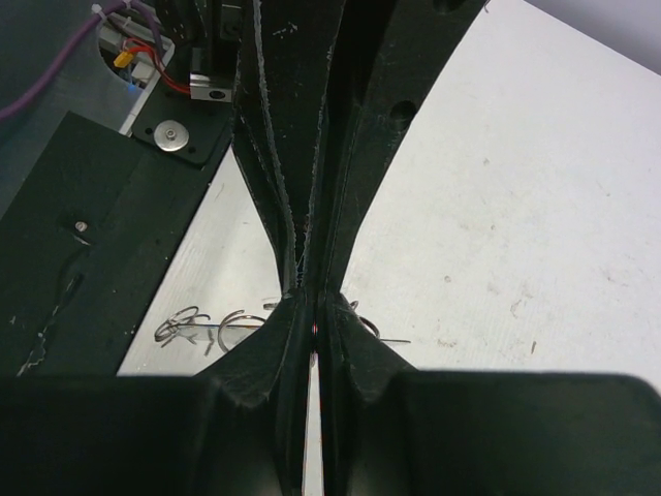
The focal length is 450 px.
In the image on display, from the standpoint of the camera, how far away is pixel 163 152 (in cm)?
38.9

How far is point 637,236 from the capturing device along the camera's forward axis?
502 millimetres

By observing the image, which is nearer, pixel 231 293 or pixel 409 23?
pixel 409 23

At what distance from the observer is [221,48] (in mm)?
319

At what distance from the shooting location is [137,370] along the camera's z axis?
353 mm

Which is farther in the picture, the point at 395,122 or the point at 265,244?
the point at 265,244

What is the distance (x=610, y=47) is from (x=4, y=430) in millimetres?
711

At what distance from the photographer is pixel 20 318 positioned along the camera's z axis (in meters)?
0.337

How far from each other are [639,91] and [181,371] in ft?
1.996

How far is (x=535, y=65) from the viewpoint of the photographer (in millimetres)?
517

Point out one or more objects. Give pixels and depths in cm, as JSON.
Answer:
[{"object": "metal rail", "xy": [188, 328], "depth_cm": 36.8}]

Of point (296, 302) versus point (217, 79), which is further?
point (217, 79)

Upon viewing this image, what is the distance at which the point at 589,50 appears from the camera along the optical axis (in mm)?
544

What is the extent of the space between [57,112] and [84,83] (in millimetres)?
35

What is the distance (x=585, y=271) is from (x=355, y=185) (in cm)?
43.3

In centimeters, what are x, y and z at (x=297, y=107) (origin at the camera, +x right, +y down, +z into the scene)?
(-0.8, -3.6, 11.6)

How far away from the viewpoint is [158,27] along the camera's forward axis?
0.401 metres

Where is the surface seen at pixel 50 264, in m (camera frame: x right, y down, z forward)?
(-0.223, 0.013, 0.349)
